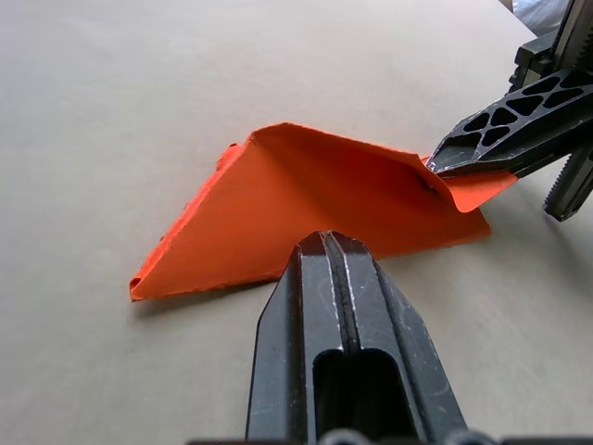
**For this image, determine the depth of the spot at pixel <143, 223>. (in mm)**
91

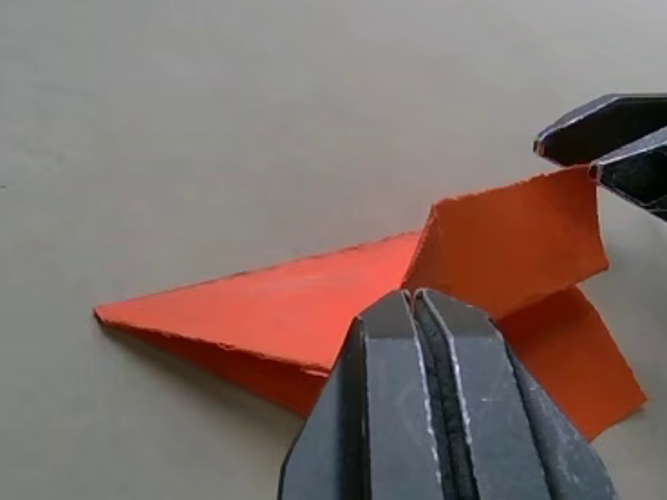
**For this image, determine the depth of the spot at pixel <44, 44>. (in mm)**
193

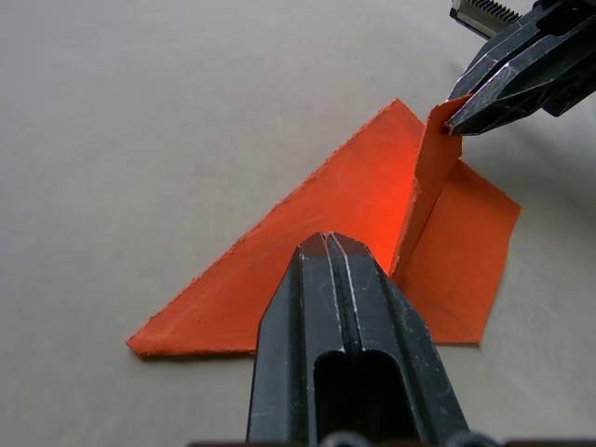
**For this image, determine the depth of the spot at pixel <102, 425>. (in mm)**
70

